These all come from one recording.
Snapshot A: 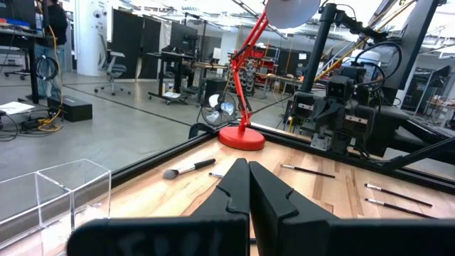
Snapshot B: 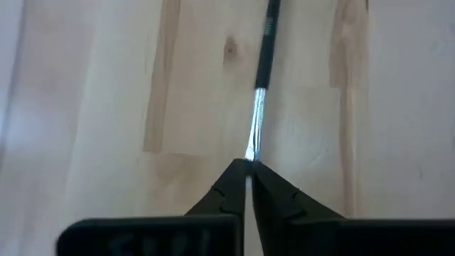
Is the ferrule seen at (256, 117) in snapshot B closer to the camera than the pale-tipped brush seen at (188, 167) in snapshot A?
yes
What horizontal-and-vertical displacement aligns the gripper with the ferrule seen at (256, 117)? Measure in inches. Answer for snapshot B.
right 0.2 inches, up 0.6 inches
